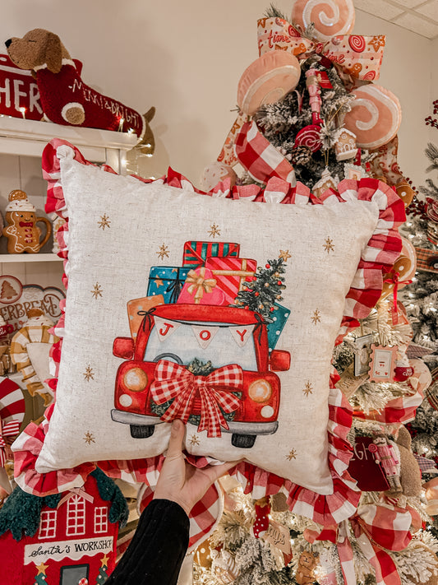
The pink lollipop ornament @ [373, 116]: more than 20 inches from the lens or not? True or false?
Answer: true
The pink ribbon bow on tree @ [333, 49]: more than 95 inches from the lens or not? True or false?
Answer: false
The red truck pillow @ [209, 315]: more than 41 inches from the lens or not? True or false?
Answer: false
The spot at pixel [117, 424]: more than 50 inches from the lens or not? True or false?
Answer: false
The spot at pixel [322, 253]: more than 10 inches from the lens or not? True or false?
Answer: true
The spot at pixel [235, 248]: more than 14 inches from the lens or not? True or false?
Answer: true
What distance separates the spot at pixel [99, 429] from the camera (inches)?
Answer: roughly 31.6 inches
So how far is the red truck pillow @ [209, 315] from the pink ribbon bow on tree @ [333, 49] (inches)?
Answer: roughly 29.6 inches
